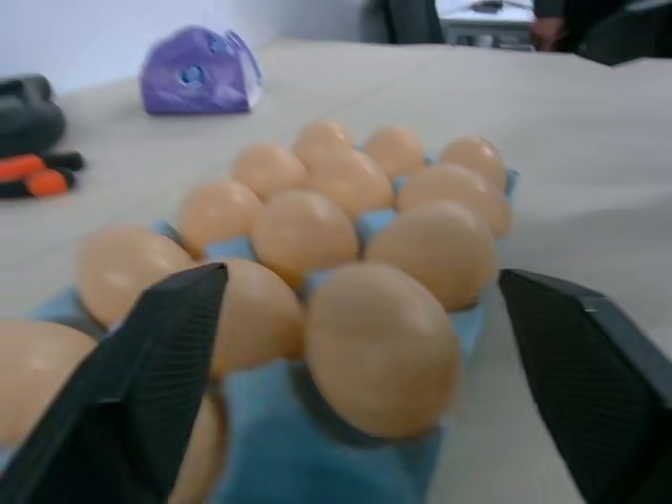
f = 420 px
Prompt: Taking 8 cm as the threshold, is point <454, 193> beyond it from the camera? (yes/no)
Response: Yes

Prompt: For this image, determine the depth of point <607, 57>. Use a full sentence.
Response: Measured from the camera, point <607, 57> is 19.5 cm away.

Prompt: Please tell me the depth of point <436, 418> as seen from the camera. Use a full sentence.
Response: Looking through the camera, point <436, 418> is about 10.6 cm away.

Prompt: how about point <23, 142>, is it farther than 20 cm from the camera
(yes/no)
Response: Yes

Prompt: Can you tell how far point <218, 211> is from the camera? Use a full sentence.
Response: In camera coordinates, point <218, 211> has a depth of 17.3 cm.

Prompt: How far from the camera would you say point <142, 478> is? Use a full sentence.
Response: The depth of point <142, 478> is 6.3 cm.

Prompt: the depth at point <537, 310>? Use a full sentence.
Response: The range from the camera to point <537, 310> is 8.6 cm.

